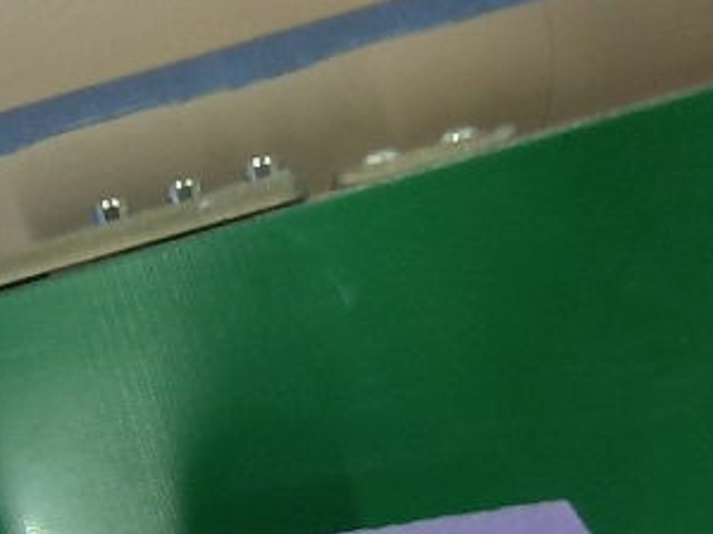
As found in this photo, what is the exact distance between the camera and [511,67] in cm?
26.7

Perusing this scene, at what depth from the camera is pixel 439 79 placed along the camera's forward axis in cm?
26.7

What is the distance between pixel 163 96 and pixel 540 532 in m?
0.152

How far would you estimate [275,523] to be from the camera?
7.57 inches

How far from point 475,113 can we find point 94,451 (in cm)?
12.6

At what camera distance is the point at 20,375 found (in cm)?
19.2

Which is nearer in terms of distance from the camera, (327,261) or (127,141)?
(327,261)

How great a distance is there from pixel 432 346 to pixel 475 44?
0.329ft

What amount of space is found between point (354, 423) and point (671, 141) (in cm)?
7.4

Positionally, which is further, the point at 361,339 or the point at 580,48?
the point at 580,48

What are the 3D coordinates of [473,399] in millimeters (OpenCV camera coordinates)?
(21, 23, 194)

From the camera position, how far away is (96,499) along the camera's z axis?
0.192 metres

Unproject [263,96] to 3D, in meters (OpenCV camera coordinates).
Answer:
(-0.022, -0.040, 0.266)

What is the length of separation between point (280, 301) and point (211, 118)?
0.282ft

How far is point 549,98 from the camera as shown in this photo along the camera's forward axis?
26.7cm

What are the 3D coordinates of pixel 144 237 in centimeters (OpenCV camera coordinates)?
(-3.7, -0.5, 19.3)

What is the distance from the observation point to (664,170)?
7.70 inches

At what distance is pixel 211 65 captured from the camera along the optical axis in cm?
26.6

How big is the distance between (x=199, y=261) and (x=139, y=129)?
82mm

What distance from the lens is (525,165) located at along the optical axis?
0.195 m

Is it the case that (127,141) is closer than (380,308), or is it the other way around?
(380,308)
